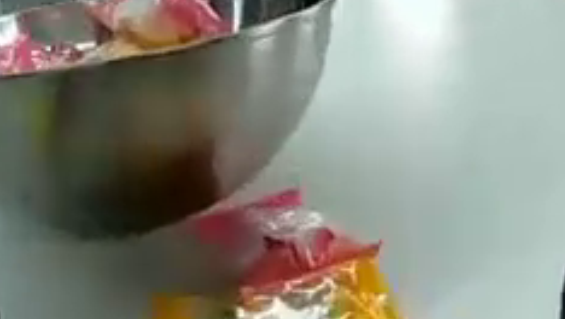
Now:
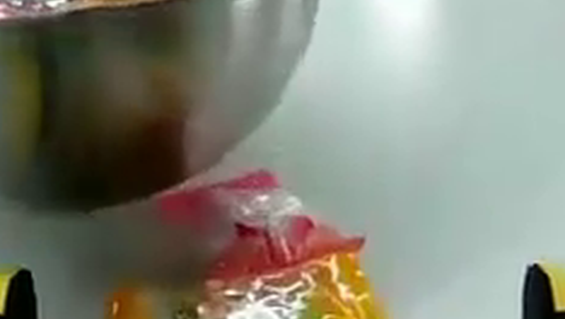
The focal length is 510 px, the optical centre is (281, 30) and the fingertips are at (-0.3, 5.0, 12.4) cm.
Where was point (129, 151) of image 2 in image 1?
[160, 182]
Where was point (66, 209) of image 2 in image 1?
[106, 235]
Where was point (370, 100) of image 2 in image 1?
[386, 118]
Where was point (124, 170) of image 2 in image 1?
[156, 199]
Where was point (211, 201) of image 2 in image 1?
[241, 220]
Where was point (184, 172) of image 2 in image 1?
[214, 197]
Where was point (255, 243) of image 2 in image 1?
[282, 254]
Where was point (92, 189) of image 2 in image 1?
[128, 217]
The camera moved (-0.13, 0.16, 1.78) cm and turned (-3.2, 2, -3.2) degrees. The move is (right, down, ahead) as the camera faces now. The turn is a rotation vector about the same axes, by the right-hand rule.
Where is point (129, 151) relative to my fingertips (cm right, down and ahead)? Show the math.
In image 1: (160, 182)
Lens distortion: too large to triangulate
Estimated depth ≈ 13.2 cm
Right of the camera ≈ -4.2 cm
Down from the camera ≈ 3.3 cm
From the fingertips = (right, down, depth) − fingertips = (-4.2, 3.3, 13.2) − (-0.3, 5.0, 12.4) = (-3.9, -1.7, 0.8) cm
Between the fingers? maybe
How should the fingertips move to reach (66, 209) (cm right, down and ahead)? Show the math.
In image 1: (106, 235)
Lens distortion: too large to triangulate
Estimated depth ≈ 15.5 cm
Right of the camera ≈ -7.3 cm
Down from the camera ≈ 6.1 cm
From the fingertips = (right, down, depth) − fingertips = (-7.3, 6.1, 15.5) − (-0.3, 5.0, 12.4) = (-7.0, 1.1, 3.1) cm
Between the fingers? no
